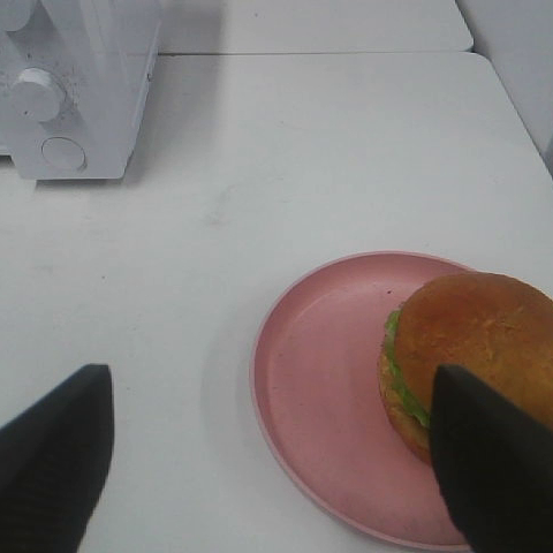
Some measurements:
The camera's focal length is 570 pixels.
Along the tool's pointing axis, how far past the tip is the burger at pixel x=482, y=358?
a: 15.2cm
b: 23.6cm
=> a
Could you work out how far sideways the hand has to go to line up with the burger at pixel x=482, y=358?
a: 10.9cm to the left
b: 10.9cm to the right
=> b
